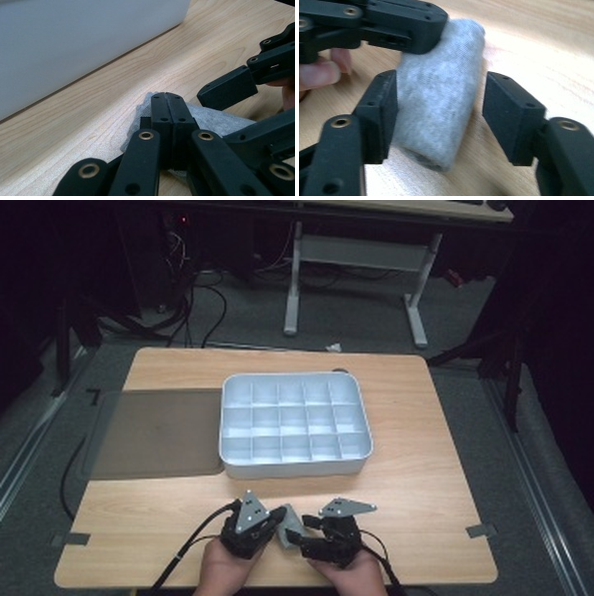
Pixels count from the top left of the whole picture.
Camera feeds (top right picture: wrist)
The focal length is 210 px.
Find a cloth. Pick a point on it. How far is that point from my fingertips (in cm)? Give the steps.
Where the fingertips would meet: at (439, 92), depth: about 11.2 cm
Cloth: at (446, 76), depth: about 9.1 cm
Forward = object depth - fingertip depth = 9.1 - 11.2 = -2.1 cm
Right of the fingertips: about 0.1 cm
Down from the fingertips: about -0.8 cm
Straight-line distance = sqrt(forward^2 + right^2 + down^2) = sqrt((-2.1)^2 + 0.1^2 + (-0.8)^2) = 2.2 cm
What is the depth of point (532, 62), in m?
0.124
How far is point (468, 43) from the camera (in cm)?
9.8
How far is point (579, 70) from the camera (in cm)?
11.3
